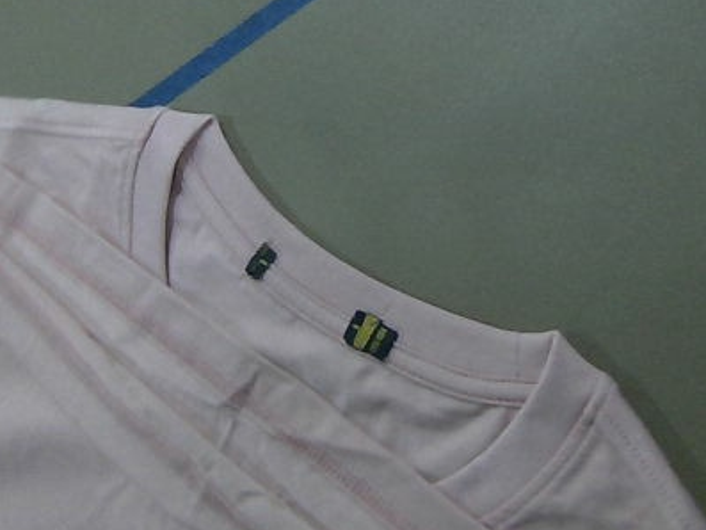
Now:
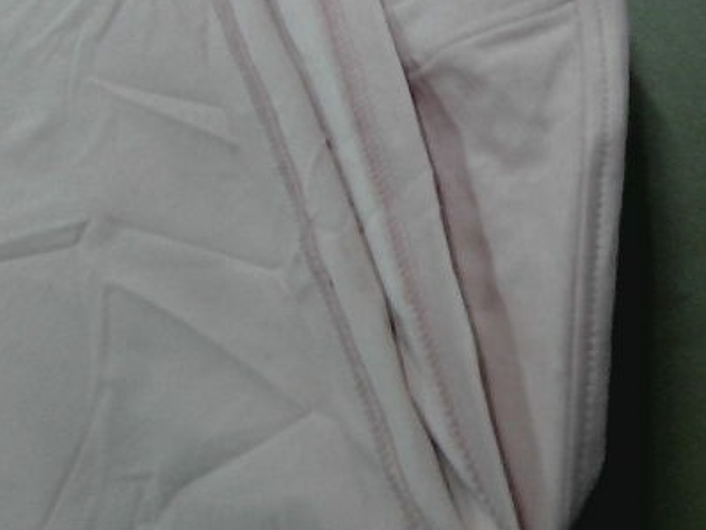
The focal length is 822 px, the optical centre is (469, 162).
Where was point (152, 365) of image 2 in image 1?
out of view
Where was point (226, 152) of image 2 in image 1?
out of view
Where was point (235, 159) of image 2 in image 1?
out of view
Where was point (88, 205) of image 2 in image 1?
out of view
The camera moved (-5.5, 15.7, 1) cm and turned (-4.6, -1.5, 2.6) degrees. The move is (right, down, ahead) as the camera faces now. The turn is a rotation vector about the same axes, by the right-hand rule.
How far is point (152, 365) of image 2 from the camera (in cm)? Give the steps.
Same point in image 1: out of view, so can't triangulate
Estimated depth ≈ 30.8 cm
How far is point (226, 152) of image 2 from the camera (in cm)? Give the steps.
Same point in image 1: out of view, so can't triangulate
Estimated depth ≈ 30.5 cm
